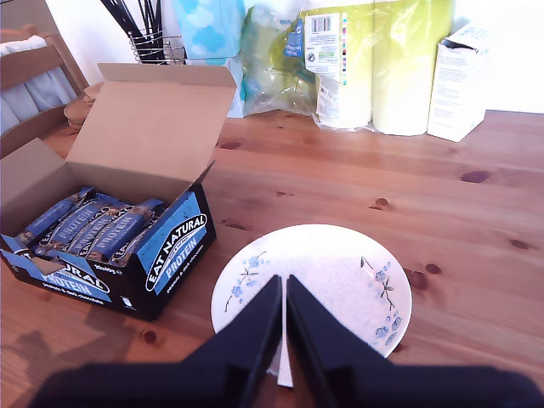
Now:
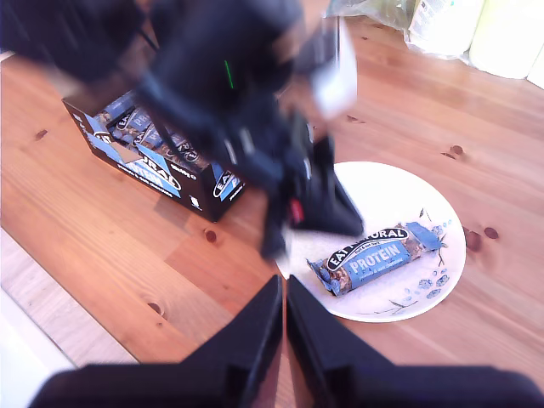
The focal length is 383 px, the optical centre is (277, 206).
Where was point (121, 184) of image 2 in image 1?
[47, 304]
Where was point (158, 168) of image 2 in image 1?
[83, 274]
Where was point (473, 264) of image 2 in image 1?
[424, 302]
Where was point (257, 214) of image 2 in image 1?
[201, 302]
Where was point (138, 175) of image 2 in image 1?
[64, 289]
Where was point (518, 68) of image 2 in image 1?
[416, 126]
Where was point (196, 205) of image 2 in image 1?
[129, 305]
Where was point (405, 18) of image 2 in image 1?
[312, 105]
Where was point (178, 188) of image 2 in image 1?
[106, 291]
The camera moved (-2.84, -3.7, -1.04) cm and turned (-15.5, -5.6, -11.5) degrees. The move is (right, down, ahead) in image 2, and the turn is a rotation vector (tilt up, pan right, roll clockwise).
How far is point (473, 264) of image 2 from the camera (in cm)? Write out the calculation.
Same point in image 1: (424, 302)
Lens distortion: small
Without the rotation = (424, 302) rotated by (15.5, 5.6, 11.5) degrees = (449, 230)
Parallax in y = 230 - 264 = -34 px
Pixels from centre = 230 - 206 = 24 px
Depth = (focal length * move down - pixels from centre * move ahead) / parallax = (383 * (-3.7) - 24 * (-1.04)) / (-34) = (-1417.1 - (-24.96)) / (-34) = -1392.14 / (-34) = 40.9 cm
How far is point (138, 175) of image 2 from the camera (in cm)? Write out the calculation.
Same point in image 1: (64, 289)
Lens distortion: small
Without the rotation = (64, 289) rotated by (15.5, 5.6, 11.5) degrees = (110, 145)
Parallax in y = 145 - 175 = -30 px
Pixels from centre = 145 - 206 = -61 px
Depth = (focal length * move down - pixels from centre * move ahead) / parallax = (383 * (-3.7) - (-61) * (-1.04)) / (-30) = (-1417.1 - 63.44) / (-30) = -1480.54 / (-30) = 49.4 cm
